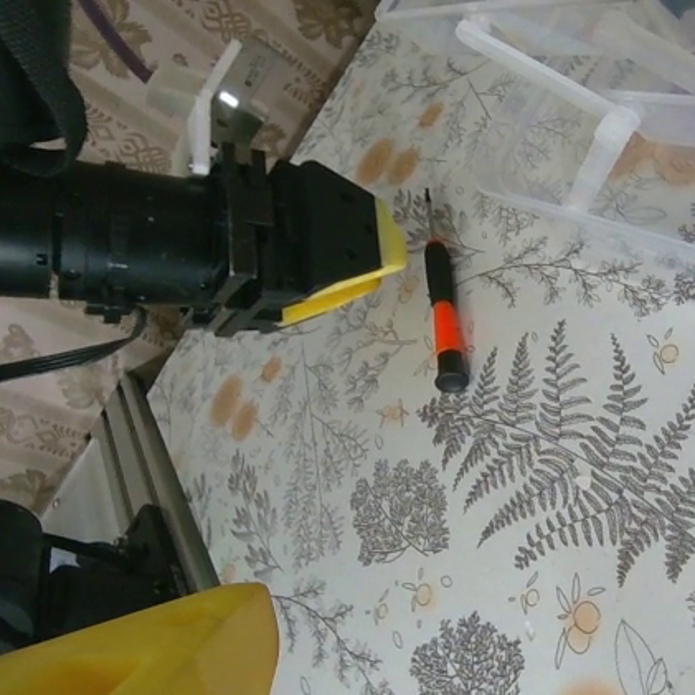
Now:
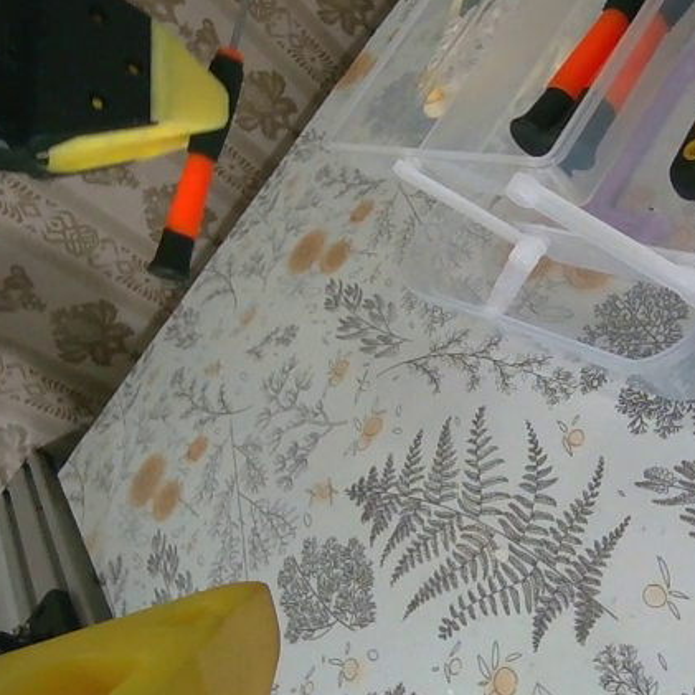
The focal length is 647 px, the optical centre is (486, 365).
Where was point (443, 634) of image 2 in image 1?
[519, 564]
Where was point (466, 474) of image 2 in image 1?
[544, 394]
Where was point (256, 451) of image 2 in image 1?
[327, 372]
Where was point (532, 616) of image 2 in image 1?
[617, 549]
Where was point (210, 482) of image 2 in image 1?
[284, 403]
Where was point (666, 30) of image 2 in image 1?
out of view
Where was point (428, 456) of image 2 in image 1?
[503, 375]
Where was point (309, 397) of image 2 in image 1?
[379, 315]
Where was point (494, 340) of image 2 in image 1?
[575, 248]
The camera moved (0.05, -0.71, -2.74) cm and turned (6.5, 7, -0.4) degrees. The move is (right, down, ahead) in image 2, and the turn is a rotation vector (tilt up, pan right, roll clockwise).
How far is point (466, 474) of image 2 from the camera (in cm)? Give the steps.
In image 1: (544, 394)
Lens distortion: small
Corrected for the turn = (544, 394) rotated by (-6.5, -7, 0.4) degrees = (464, 468)
Disparity in y = 468 - 474 = -6 px, too small to triangulate
Estimated depth: about 29.9 cm
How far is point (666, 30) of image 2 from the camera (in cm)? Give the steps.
In image 1: out of view, so can't triangulate
Estimated depth: about 18.0 cm
